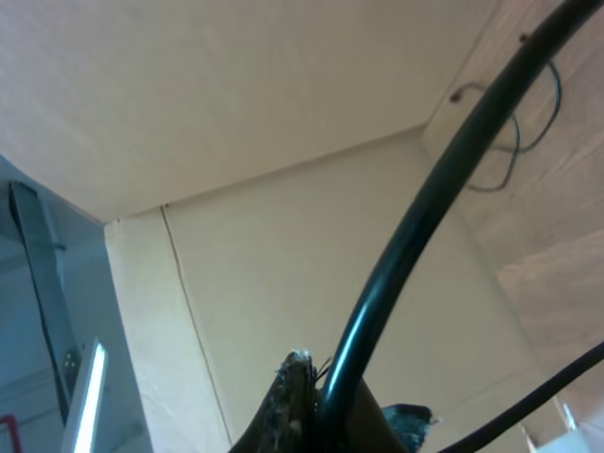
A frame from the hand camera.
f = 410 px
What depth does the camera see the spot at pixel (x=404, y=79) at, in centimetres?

I'd estimate 73.4 centimetres.

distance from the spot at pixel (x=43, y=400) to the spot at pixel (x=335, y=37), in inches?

Best guess: 155.0 inches.

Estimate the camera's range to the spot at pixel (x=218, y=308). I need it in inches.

I'd say 35.8 inches.

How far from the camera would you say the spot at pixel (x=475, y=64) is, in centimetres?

72.3 centimetres from the camera.

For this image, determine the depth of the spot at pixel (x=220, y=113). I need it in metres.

It's about 0.636 metres away.

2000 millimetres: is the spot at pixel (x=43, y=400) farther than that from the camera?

Yes

